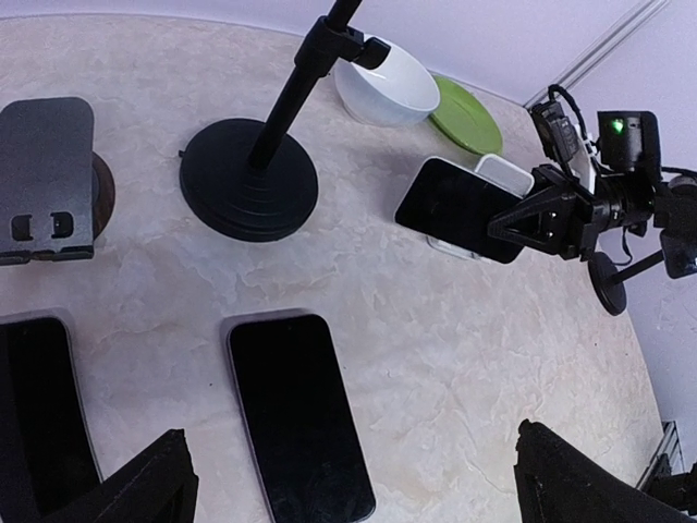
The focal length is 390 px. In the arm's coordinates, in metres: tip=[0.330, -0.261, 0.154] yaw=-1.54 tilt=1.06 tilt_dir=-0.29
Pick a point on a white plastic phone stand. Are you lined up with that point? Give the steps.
White plastic phone stand: at (503, 172)
Going straight down, the gripper lands at: (235, 454)
Offset right in the image ≈ 0.194 m
Offset up in the image ≈ 0.230 m
Image right, in the arm's axes = (cos(yaw), sin(yaw)) = (cos(-1.54), sin(-1.54)) = (0.031, -1.000)
Image up, in the arm's axes = (-sin(yaw), cos(yaw)) = (1.000, 0.031)
Move = offset right × image right + offset up × image up = 0.194 × (0.031, -1.000) + 0.230 × (1.000, 0.031) = (0.236, -0.187) m
New position = tip + move = (0.330, -0.261) + (0.236, -0.187) = (0.566, -0.448) m
Distance to move = √(0.236² + (-0.187)²) = 0.301 m
Lined up (within 0.02 m)? 0.301 ≥ 0.02, so no
